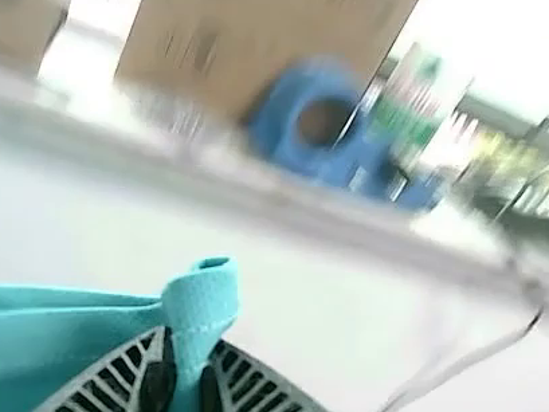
- Quick one: pixel x=360, y=360 or pixel x=200, y=50, which is farther out from the camera?
- pixel x=360, y=360
- How far back from the lens is pixel x=545, y=11? (Unit: inches)
- about 38.4 in
- So which is further, pixel x=534, y=207 or pixel x=20, y=248?
- pixel x=534, y=207
- Check: pixel x=19, y=58 nearer than 20 in to camera? Yes or no?
- yes
- how far apart pixel x=360, y=360 and pixel x=20, y=248
(Unit: inches)
- about 14.2 in
- Say the depth of pixel x=59, y=73. (Unit: inches)
- about 18.8 in
